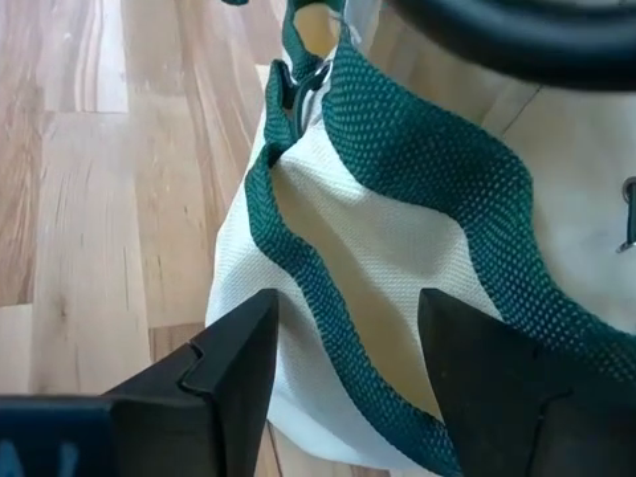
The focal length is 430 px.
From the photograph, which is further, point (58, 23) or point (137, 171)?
point (58, 23)

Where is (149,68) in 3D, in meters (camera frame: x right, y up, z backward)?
(-0.114, 0.115, -0.287)

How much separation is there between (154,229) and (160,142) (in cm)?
6.4

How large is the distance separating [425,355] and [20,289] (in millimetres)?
174

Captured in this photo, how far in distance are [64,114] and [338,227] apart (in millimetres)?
217

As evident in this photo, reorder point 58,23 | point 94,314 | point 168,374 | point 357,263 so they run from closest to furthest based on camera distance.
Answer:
point 168,374 < point 357,263 < point 94,314 < point 58,23

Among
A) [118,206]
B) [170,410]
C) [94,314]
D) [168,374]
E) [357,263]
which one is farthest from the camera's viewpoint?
[118,206]

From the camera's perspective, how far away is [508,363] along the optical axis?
2.71 inches

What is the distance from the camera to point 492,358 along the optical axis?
72mm

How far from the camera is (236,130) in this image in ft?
0.91

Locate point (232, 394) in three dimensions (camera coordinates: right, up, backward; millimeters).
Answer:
(-13, -24, -64)

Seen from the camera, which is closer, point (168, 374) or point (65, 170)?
point (168, 374)

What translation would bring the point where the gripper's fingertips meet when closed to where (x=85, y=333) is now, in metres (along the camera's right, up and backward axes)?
(-0.108, -0.020, -0.070)

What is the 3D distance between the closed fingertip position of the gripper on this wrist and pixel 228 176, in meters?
0.17

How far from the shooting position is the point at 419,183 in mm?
92

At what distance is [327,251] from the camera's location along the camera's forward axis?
0.349ft

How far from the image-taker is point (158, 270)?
8.07 inches

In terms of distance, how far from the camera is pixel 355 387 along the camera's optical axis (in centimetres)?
10.6

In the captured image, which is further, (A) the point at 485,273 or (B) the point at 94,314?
(B) the point at 94,314

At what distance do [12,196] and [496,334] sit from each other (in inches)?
8.87

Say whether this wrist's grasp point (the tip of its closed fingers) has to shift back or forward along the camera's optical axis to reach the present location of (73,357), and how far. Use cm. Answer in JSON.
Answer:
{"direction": "forward", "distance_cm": 6.3}

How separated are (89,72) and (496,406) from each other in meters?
0.30

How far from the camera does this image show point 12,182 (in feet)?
0.69

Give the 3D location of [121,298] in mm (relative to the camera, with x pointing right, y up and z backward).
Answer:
(-89, -27, -192)

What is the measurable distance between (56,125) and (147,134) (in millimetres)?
49

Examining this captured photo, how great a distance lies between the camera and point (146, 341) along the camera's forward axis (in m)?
0.18

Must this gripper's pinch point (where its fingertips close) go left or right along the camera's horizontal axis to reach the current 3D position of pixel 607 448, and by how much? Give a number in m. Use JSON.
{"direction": "right", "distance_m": 0.024}
